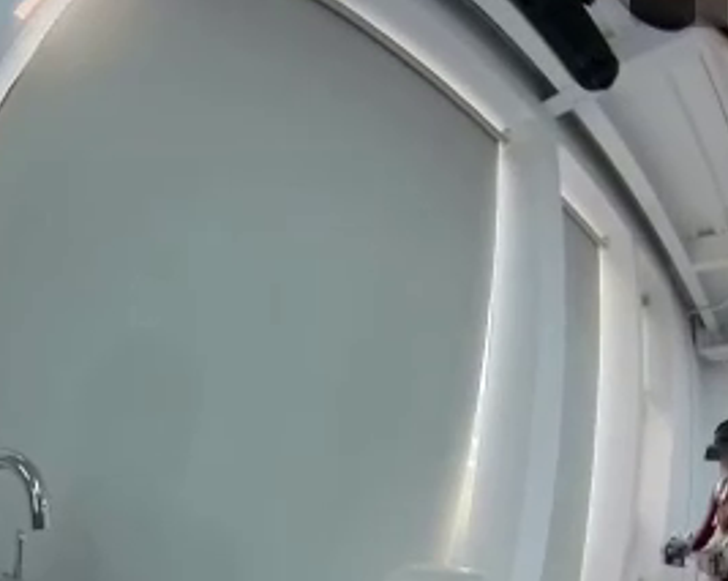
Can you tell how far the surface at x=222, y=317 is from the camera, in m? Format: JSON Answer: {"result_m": 0.88}
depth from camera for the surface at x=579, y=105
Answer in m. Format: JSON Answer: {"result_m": 1.86}
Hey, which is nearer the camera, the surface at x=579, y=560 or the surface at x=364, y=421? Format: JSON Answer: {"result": "surface at x=364, y=421"}
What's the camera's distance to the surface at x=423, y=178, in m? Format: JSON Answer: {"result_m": 1.47}
